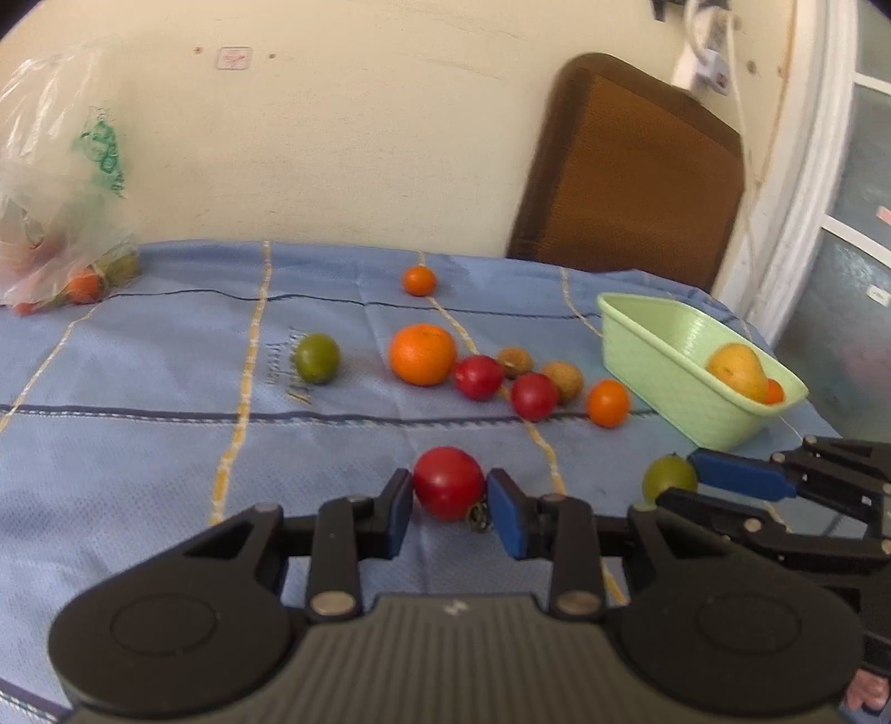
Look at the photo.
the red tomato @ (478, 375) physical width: 2.8 centimetres
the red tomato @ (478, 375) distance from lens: 24.1 centimetres
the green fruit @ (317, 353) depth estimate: 22.0 centimetres
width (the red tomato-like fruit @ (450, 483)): 2.7 centimetres
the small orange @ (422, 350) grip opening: 4.0 centimetres
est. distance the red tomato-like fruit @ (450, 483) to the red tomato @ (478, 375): 10.4 centimetres
